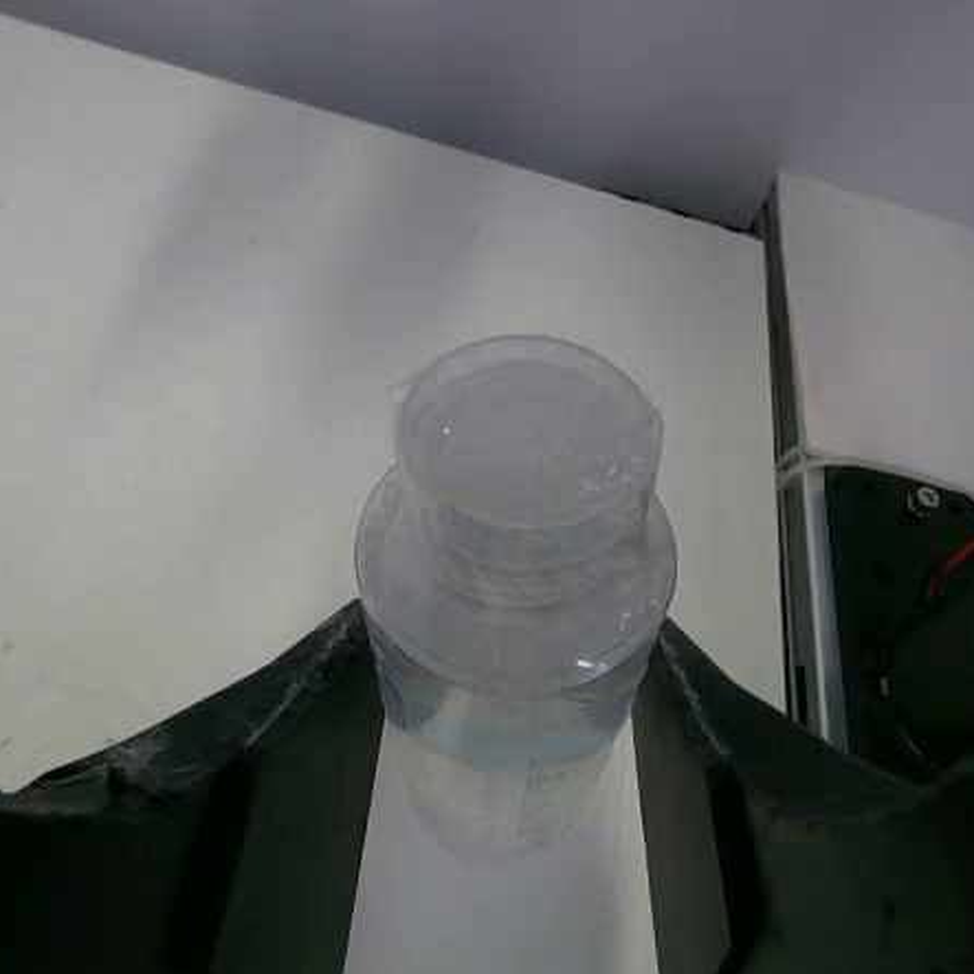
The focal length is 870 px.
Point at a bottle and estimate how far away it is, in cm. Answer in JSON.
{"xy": [515, 541], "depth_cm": 9.4}
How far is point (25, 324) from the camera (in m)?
0.297
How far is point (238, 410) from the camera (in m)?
0.302
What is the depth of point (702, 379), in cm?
36.9
